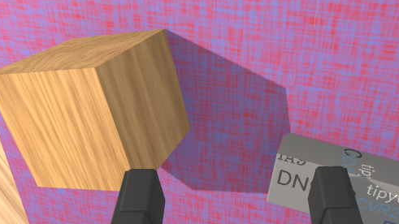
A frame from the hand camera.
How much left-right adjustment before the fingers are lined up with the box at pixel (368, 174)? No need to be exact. 2 inches to the right.
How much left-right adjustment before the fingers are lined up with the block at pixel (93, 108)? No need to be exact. 2 inches to the left.
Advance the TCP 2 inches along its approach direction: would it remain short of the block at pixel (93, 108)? No.
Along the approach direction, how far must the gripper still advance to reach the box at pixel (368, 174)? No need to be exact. 1 inch.
